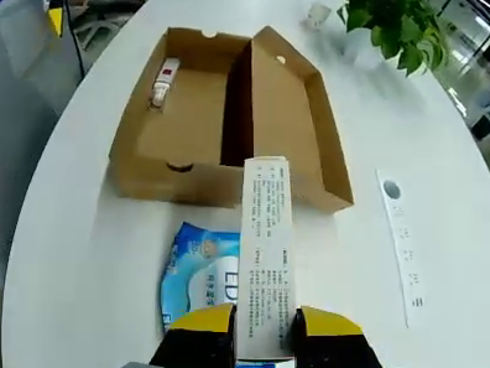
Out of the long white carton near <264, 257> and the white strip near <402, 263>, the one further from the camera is the white strip.
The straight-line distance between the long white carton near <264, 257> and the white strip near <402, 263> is 35 centimetres.
